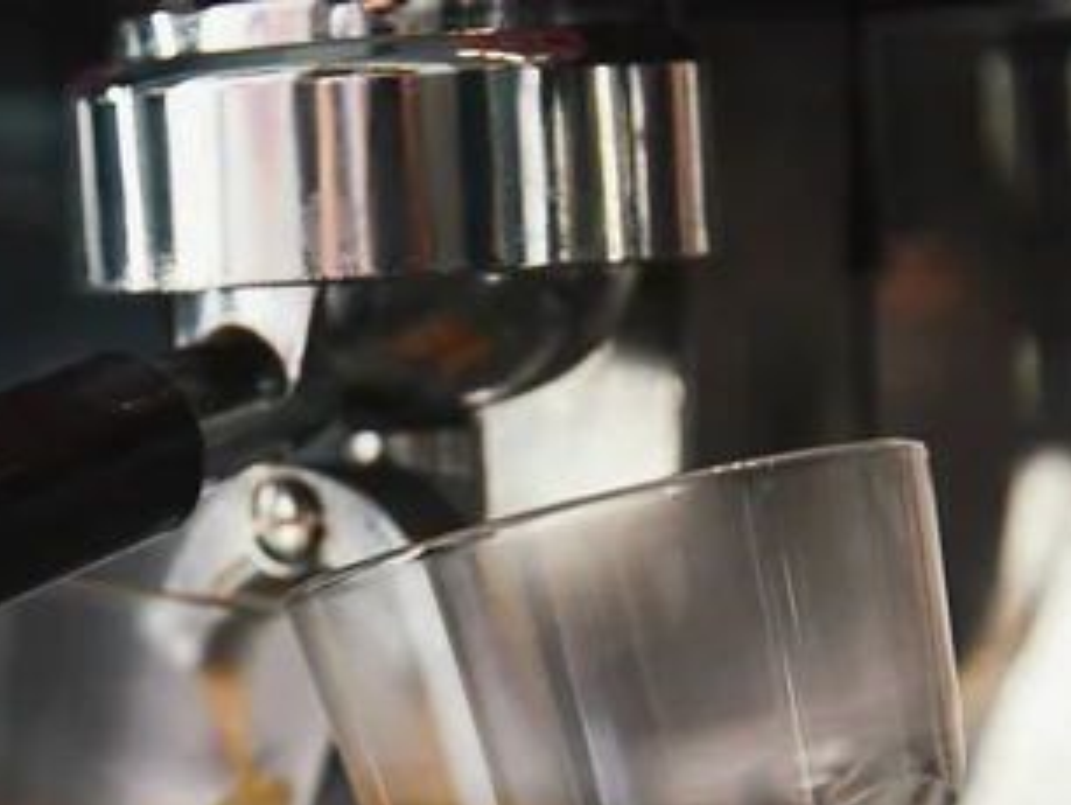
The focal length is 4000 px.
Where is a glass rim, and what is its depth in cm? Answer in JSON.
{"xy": [593, 502], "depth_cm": 43.8}
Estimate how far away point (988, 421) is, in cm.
56.2
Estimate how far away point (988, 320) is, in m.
0.560
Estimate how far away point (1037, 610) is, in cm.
56.1
